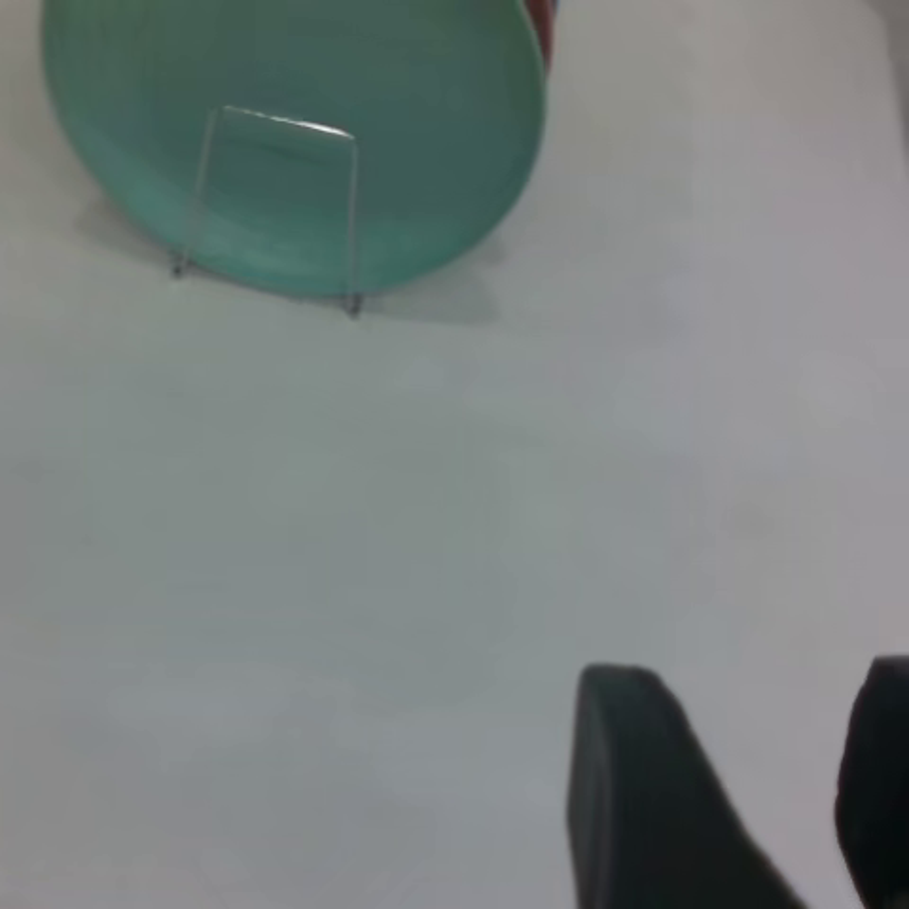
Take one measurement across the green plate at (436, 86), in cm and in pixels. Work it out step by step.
Real size ≈ 20.6 cm
Edge pixels: (76, 147), (536, 147)
Apparent size = 536 - 76 = 460 px
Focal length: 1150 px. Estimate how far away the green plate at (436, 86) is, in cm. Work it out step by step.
Distance from the camera = focal length · real size / apparent size = 1150 · 20.6 / 460 = 51.5 cm
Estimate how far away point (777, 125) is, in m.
0.63
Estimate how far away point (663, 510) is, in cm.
49.9
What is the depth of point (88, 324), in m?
0.52
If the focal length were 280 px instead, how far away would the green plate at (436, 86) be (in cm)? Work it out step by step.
Distance from the camera = focal length · real size / apparent size = 280 · 20.6 / 460 = 12.5 cm
